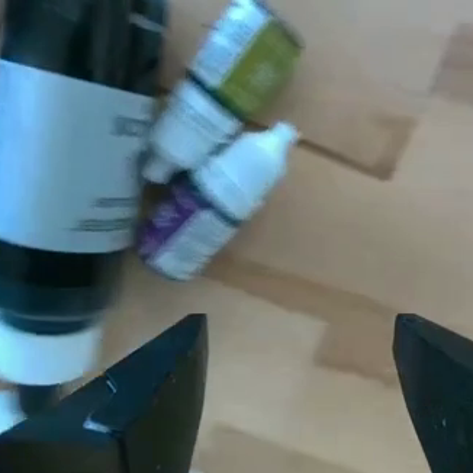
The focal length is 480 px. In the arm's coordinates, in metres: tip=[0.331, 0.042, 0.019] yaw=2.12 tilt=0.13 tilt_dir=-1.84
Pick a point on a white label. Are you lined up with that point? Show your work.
White label: at (64, 160)
Spot straight below the gripper: (312, 299)
Offset right in the picture ≈ -0.053 m
Offset up in the picture ≈ 0.040 m
Picture right, in the arm's axes = (cos(yaw), sin(yaw)) = (cos(2.12), sin(2.12)) = (-0.522, 0.853)
Picture up, in the arm's axes = (-sin(yaw), cos(yaw)) = (-0.853, -0.522)
Move = offset right × picture right + offset up × picture up = -0.053 × (-0.522, 0.853) + 0.040 × (-0.853, -0.522) = (-0.006, -0.066) m
Goal = tip + move = (0.331, 0.042) + (-0.006, -0.066) = (0.325, -0.024) m
Distance to move = √((-0.006)² + (-0.066)²) = 0.066 m
Lined up (within 0.02 m)? 0.066 ≥ 0.02, so no
